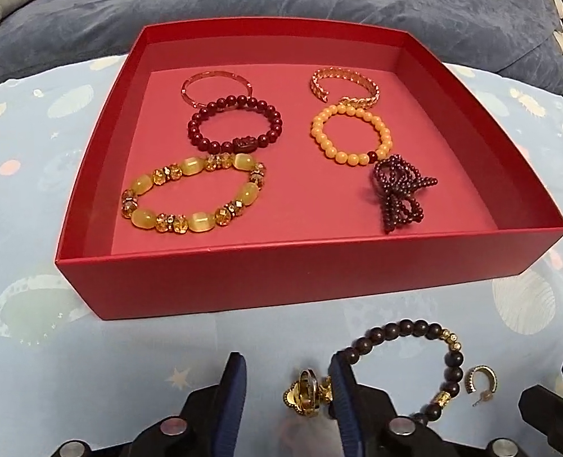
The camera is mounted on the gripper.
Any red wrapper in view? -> no
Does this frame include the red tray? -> yes
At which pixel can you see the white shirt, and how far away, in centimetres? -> not found
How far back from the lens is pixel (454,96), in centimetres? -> 23.2cm
